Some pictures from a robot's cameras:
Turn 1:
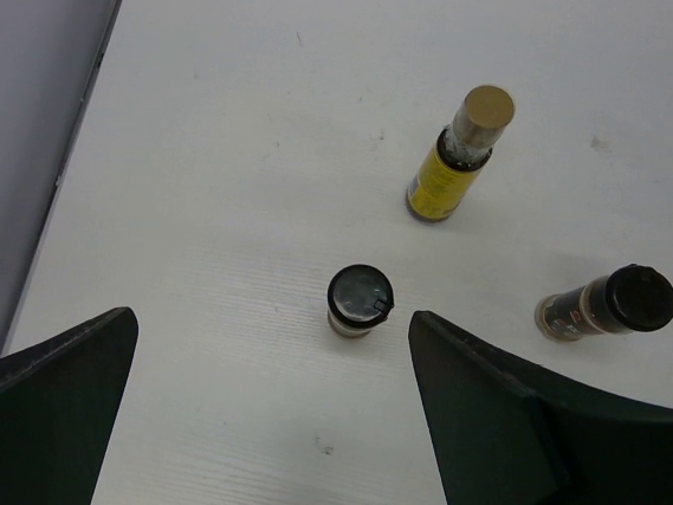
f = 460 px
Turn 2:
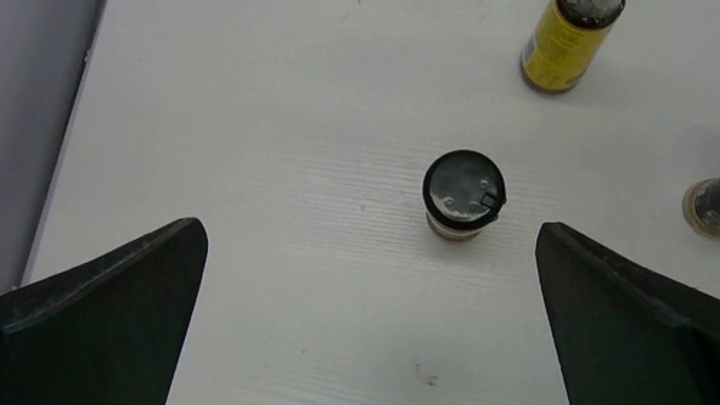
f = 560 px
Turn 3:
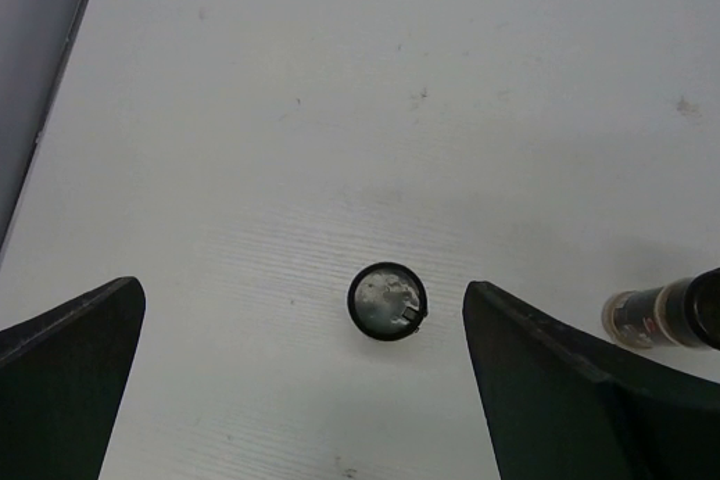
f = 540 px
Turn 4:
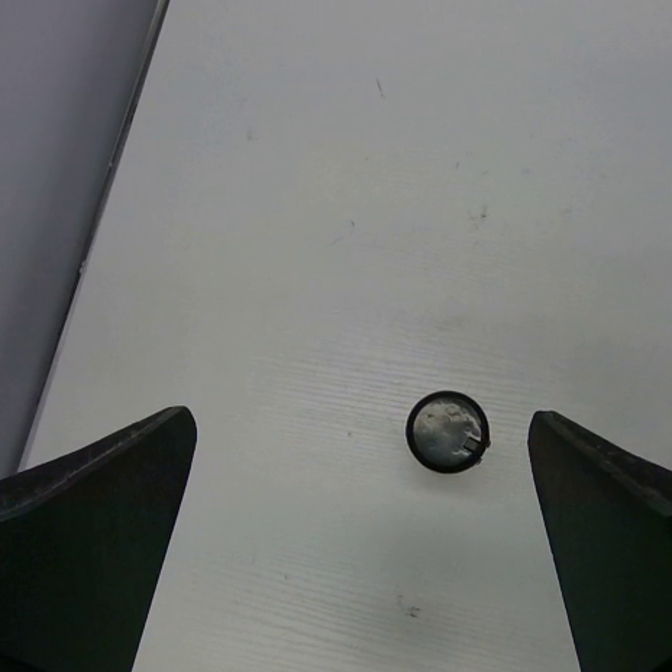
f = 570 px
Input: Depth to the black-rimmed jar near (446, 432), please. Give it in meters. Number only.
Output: 0.273
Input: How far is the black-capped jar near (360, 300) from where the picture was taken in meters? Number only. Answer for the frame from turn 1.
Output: 0.282
